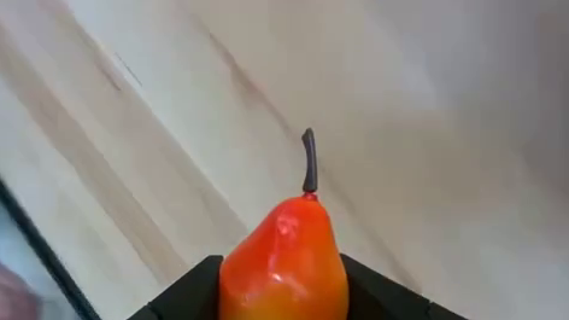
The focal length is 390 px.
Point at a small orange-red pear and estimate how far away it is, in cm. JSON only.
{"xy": [283, 284], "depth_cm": 8.0}
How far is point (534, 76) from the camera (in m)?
0.100
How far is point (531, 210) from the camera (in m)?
0.108
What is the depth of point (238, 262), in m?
0.088
